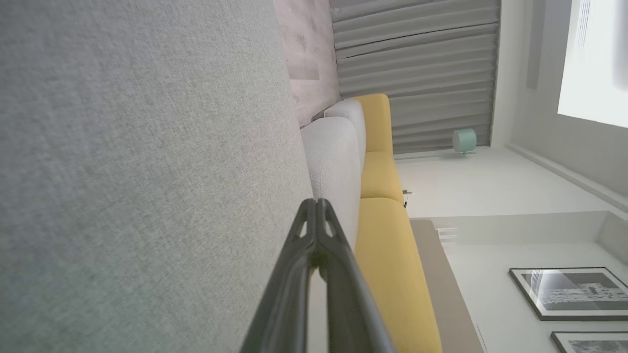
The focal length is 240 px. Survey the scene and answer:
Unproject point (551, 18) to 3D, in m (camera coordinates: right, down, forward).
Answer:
(2.487, -1.770, 2.327)

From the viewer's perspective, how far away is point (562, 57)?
2.256 meters

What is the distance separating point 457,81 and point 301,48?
2.496 m

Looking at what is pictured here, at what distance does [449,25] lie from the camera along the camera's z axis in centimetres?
290.5

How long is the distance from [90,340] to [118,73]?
0.117 m

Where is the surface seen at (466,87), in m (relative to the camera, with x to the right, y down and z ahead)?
(2.030, -1.333, 3.131)

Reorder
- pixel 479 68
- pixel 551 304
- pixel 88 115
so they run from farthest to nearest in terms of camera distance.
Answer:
pixel 479 68
pixel 551 304
pixel 88 115

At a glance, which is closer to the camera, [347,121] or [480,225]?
[347,121]

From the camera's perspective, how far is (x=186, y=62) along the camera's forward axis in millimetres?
150

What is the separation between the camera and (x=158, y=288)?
0.396 feet

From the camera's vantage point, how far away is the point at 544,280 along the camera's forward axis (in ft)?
4.791

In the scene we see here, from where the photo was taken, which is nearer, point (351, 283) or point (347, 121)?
point (351, 283)

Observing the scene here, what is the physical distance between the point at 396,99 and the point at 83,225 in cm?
373.0

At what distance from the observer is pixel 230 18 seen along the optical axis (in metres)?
0.203

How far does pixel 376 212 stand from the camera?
5.122 feet

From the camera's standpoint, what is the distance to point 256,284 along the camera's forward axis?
204 millimetres

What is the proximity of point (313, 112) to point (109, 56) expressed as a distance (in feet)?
6.339

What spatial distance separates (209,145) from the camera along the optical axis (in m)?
0.163

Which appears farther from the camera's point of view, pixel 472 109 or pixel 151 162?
pixel 472 109

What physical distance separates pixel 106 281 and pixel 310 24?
2354 mm

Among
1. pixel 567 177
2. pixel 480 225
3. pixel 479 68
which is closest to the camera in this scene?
pixel 480 225

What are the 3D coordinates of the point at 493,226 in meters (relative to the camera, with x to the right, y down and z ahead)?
(1.403, 0.307, 1.838)

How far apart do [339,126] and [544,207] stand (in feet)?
5.936
